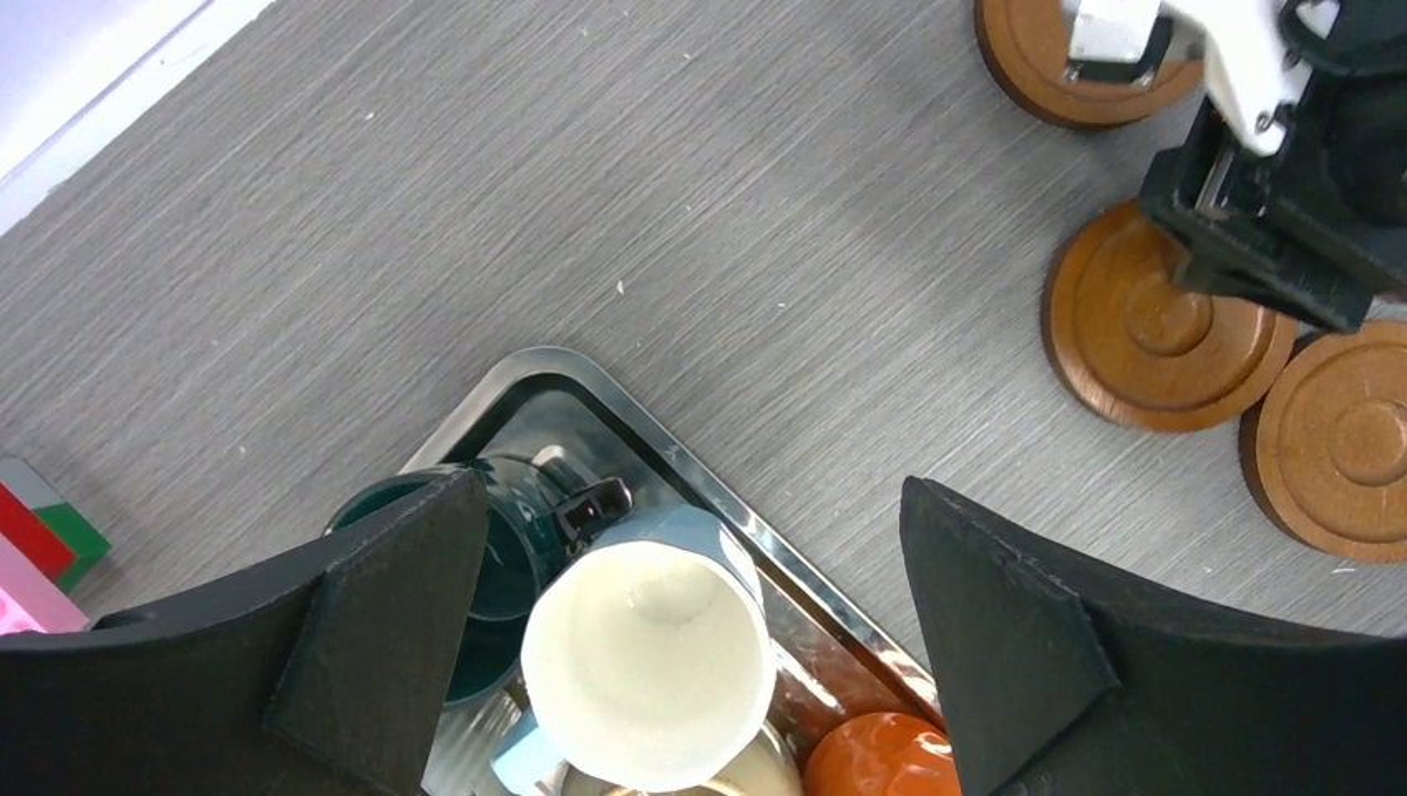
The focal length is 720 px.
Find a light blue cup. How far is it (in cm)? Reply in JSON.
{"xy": [647, 664], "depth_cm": 25.1}
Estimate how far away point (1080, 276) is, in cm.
32.2
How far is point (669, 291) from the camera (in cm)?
33.7
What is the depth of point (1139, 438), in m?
0.333
